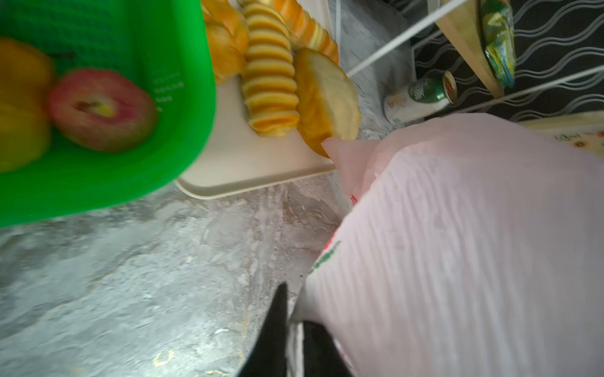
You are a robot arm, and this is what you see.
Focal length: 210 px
If the image were mistakenly rotated 180 degrees, which side of centre would the green basket located at (143, 38) land on, left or right? Answer: right
With 12 o'clock as straight ahead, which is closer to the direction of the small round red toy fruit located at (101, 110) for a viewer at the camera looking where it looks: 9 o'clock or 3 o'clock? Answer: 9 o'clock
Mirror this picture across its vertical midline: is the green basket located at (143, 38) now right or left of centre? Answer: right
Coming at the small round red toy fruit located at (101, 110) from the side opposite the gripper: is that from the left or right in the image? Answer: left
